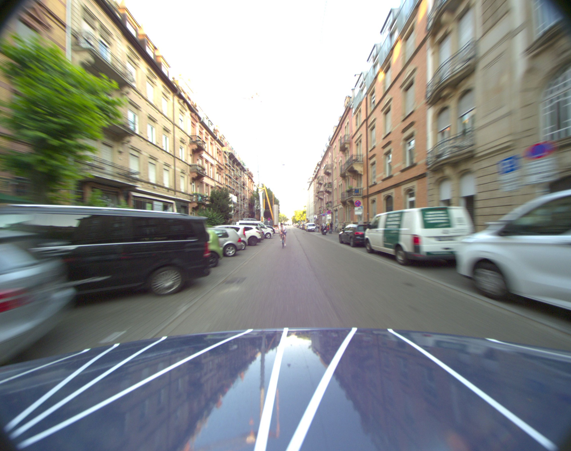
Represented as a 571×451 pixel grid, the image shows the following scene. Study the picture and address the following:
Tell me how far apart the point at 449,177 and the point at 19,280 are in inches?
513

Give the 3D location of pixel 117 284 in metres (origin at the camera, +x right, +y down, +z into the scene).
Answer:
(-3.23, 1.13, 3.90)

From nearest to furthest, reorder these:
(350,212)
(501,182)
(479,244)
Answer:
1. (479,244)
2. (501,182)
3. (350,212)

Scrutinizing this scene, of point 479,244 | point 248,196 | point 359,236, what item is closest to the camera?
point 479,244

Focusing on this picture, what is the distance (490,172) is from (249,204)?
56.6 m

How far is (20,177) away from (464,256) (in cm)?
1466

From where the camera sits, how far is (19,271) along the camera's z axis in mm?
2301

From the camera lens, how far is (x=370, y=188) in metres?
19.4

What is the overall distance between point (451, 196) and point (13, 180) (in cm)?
1856

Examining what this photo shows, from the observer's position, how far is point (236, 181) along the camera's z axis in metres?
43.4

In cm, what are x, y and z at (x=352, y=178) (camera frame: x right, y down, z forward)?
(765, -533, 2314)

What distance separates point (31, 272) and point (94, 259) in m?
1.30

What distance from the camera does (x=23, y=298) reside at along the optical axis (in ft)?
7.04

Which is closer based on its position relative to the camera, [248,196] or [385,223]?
[385,223]

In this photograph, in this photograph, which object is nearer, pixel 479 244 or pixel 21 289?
pixel 21 289

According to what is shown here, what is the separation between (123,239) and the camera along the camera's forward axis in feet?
13.2

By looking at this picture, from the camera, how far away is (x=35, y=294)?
7.67ft

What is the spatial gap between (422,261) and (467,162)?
590cm

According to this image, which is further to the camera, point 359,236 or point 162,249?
point 359,236

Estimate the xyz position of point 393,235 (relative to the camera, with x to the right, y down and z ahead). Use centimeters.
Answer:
(388, 37, 721)

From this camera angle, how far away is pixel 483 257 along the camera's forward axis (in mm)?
3804

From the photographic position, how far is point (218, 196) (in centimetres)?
2630

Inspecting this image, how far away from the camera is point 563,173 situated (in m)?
5.70
